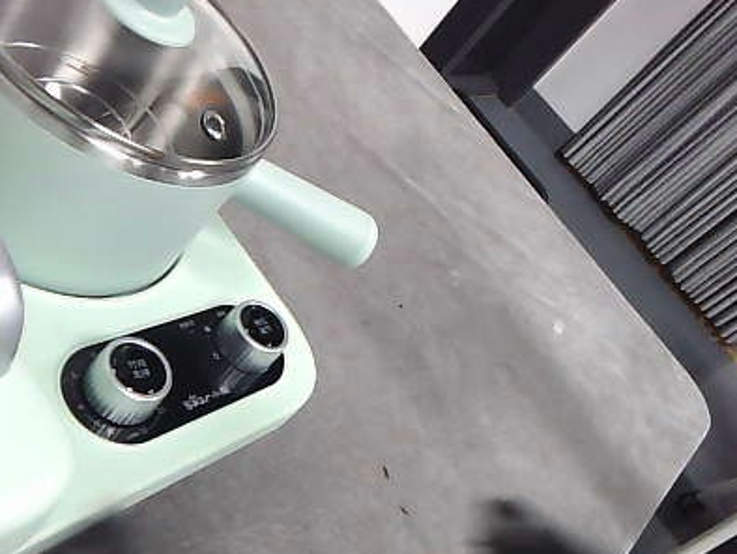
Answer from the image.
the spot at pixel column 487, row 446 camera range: 618 mm
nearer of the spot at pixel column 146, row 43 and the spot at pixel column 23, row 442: The spot at pixel column 23, row 442
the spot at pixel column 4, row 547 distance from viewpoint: 278 mm
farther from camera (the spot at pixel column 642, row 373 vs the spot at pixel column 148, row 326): The spot at pixel column 642, row 373
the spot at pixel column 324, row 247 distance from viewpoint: 451 mm
